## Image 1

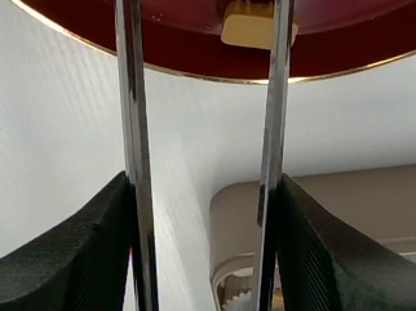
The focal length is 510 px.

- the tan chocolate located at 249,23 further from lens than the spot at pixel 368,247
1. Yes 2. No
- 1.
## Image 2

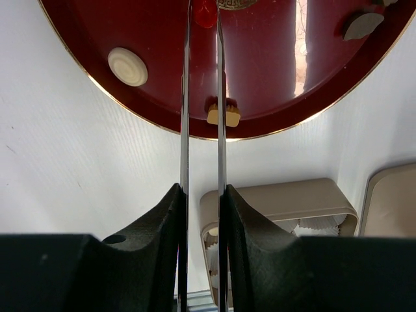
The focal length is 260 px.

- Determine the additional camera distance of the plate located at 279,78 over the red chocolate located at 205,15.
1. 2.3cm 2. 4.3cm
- 2.
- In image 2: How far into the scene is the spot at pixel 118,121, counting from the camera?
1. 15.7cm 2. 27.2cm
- 2.
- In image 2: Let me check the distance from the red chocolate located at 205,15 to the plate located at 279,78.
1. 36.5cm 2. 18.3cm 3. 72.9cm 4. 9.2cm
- 4.
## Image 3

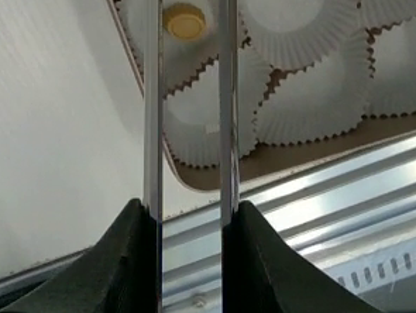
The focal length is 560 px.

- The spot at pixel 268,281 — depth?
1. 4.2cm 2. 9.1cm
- 2.
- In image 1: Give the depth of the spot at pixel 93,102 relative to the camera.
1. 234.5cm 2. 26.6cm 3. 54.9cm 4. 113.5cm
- 2.
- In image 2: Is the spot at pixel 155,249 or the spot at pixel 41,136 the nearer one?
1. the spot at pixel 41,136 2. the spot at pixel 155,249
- 2.
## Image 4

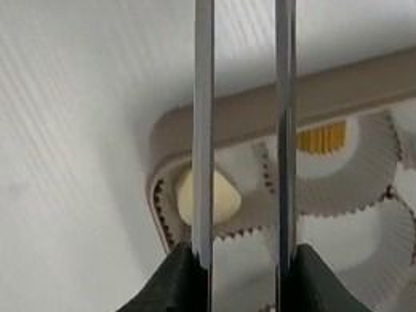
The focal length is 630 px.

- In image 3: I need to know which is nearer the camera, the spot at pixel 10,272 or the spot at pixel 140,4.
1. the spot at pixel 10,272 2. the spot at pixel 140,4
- 2.
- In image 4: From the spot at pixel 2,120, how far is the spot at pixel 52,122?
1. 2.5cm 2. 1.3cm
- 1.
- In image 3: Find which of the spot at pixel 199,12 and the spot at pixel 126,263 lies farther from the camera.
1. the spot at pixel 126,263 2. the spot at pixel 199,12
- 2.
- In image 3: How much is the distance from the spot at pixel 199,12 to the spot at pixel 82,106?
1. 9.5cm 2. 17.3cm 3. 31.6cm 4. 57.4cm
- 1.
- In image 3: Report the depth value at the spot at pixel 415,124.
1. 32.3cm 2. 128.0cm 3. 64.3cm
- 1.
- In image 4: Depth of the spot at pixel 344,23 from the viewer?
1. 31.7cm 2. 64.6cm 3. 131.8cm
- 1.
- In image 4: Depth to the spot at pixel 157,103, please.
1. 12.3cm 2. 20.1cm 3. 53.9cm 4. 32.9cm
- 4.
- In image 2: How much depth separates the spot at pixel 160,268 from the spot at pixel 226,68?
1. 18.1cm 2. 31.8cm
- 1.
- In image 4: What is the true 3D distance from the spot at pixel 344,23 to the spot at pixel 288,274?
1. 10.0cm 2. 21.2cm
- 2.
